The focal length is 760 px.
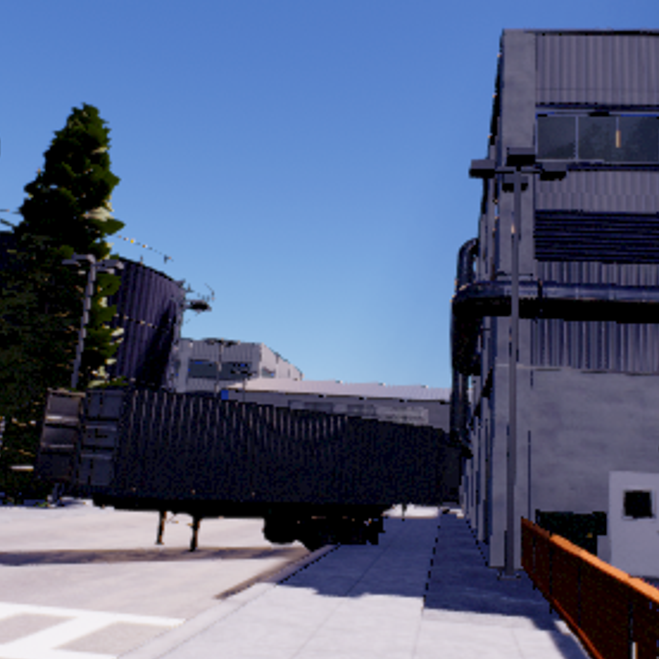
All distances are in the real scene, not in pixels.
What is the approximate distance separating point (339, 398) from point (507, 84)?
160 feet

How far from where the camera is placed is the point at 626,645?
7632 mm

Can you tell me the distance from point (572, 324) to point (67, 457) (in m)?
13.2

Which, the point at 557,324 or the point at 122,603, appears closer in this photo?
the point at 122,603

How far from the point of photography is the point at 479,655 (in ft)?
29.5

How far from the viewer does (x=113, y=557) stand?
1784 centimetres

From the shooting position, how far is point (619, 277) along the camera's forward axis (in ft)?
66.2

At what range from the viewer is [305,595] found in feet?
40.9

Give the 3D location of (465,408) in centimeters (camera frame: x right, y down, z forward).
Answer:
(778, 426, 4276)

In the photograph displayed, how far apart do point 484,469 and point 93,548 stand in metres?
13.8

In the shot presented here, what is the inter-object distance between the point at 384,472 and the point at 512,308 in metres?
6.95

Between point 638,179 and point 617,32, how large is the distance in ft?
14.9

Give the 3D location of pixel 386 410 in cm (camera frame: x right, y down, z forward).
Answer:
(530, 688, 6758)

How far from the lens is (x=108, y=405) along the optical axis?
17.8m

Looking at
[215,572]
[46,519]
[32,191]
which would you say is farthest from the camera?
[32,191]

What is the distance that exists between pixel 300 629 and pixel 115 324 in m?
32.5

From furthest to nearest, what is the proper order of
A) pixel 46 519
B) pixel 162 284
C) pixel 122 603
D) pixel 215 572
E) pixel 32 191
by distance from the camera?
pixel 162 284
pixel 32 191
pixel 46 519
pixel 215 572
pixel 122 603

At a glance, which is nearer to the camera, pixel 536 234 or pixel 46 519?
pixel 536 234

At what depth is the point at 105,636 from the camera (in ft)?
33.2

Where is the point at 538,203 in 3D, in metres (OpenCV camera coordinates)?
(5.96, -3.61, 20.91)

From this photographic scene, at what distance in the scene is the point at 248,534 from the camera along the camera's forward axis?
26.1 m

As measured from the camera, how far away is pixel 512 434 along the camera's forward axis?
58.8 feet

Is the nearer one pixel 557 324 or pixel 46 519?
pixel 557 324
